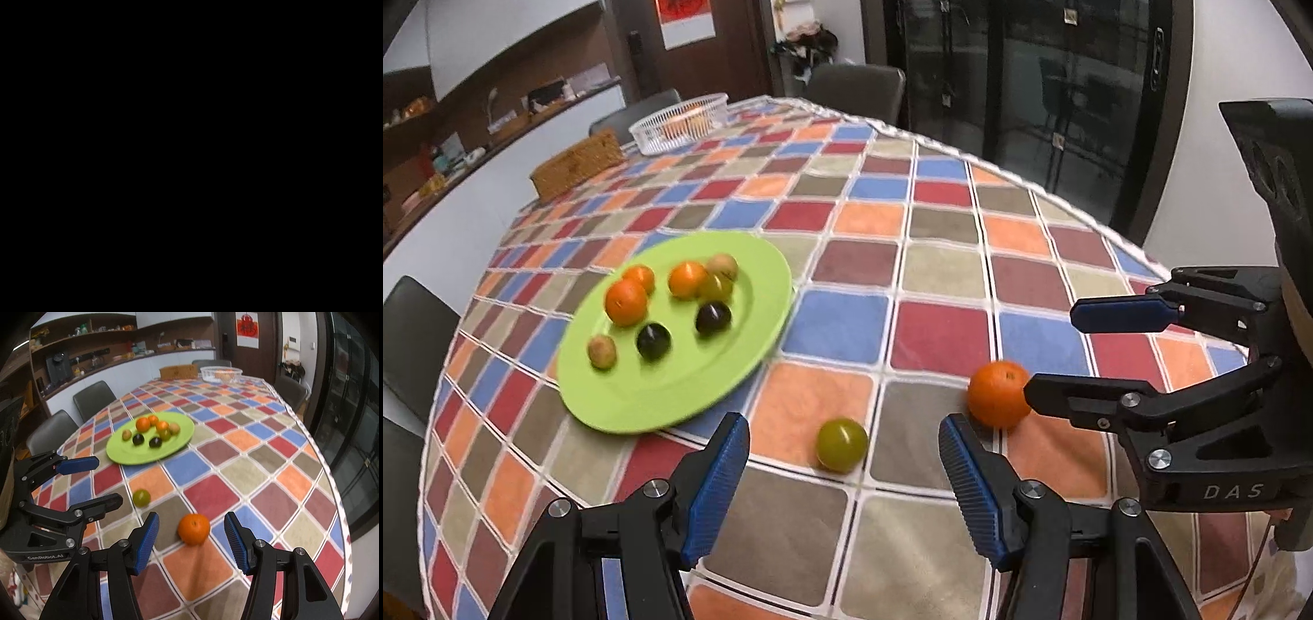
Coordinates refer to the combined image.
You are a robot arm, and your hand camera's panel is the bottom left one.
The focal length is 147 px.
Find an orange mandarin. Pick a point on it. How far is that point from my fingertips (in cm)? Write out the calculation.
Where the fingertips would meet: pixel (192, 515), depth: about 12.9 cm
Orange mandarin: pixel (194, 529), depth: about 16.0 cm
Forward = object depth - fingertip depth = 16.0 - 12.9 = 3.1 cm
Right of the fingertips: about 0.2 cm
Down from the fingertips: about 2.5 cm
Total distance = sqrt(forward^2 + right^2 + down^2) = sqrt(3.1^2 + 0.2^2 + 2.5^2) = 4.0 cm
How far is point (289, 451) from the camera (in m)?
0.284
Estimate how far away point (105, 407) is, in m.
0.971
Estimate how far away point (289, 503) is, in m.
0.200
